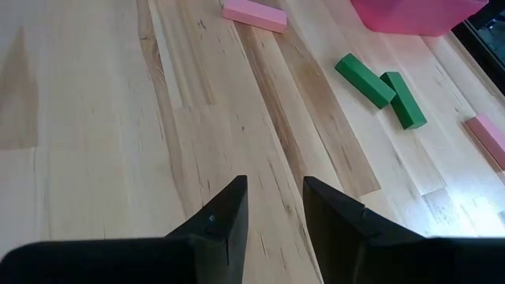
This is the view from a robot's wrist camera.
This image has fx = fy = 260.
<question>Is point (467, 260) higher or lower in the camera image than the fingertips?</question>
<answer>lower</answer>
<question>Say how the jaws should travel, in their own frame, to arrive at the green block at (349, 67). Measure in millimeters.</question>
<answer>right: 95; up: 32; forward: 213</answer>
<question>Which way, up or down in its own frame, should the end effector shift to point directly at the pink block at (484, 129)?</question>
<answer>down</answer>
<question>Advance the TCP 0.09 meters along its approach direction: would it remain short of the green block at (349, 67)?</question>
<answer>yep</answer>
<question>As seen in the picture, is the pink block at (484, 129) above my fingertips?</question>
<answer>yep</answer>
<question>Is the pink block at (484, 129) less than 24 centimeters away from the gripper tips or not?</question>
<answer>nope</answer>
